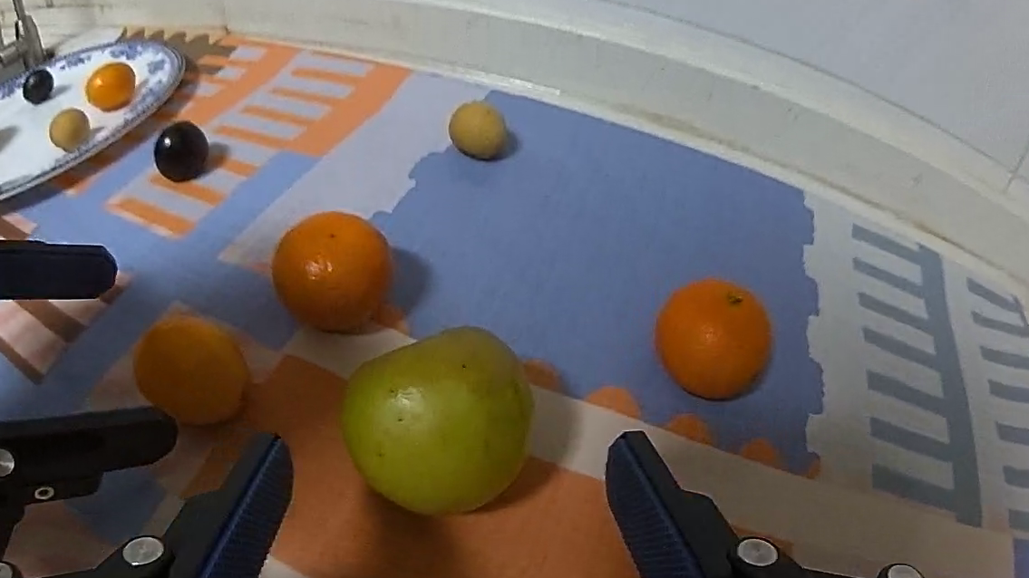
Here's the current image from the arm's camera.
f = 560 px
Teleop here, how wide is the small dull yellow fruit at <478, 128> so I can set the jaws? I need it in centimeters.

approx. 2.8 cm

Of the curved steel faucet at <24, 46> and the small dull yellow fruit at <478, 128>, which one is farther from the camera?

the curved steel faucet

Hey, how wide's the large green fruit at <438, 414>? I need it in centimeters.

approx. 4.7 cm

